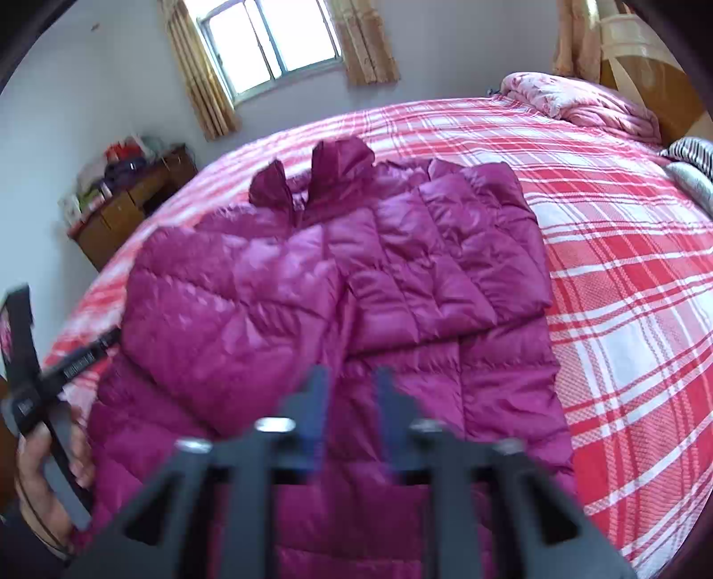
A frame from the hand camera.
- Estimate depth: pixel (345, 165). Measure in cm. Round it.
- 29 cm
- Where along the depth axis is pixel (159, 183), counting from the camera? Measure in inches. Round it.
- 65 in
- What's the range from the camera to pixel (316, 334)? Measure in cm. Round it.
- 15 cm
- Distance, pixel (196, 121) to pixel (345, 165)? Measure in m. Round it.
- 2.39 m
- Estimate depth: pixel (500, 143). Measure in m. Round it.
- 0.38 m
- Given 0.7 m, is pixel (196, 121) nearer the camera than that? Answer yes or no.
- No
